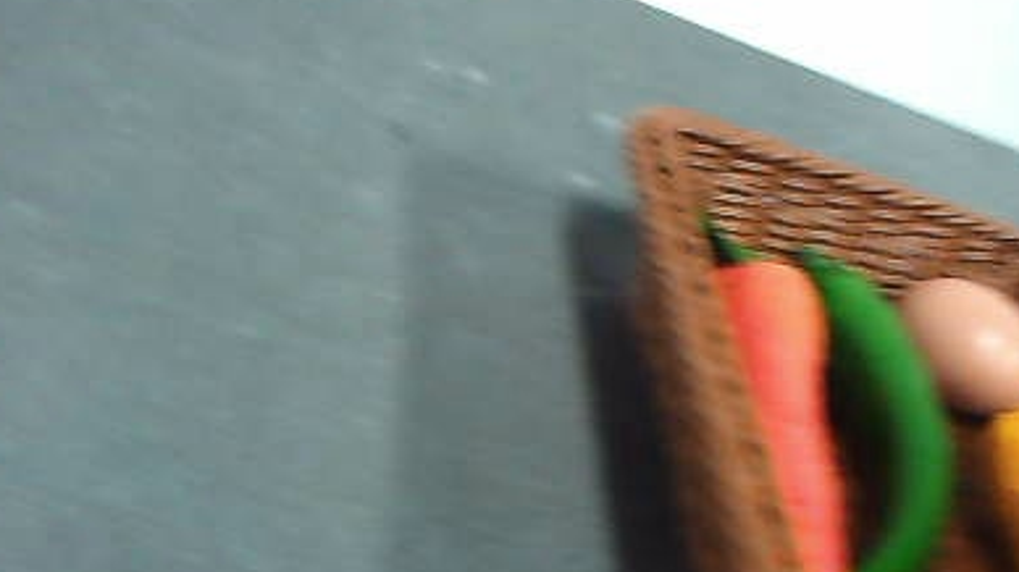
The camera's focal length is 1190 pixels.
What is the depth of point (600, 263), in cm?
45.1
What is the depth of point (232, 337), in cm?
33.0
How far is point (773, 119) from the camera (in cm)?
66.7
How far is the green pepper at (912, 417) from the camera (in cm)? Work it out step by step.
Physical span ≈ 3.1 cm
Edges: (851, 428), (949, 412)
Span in the image = √((949 - 851)² + (428 - 412)²) = 99 px
Distance = focal length · physical span / span in the image = 1190 · 3.1 / 99 = 37.3 cm
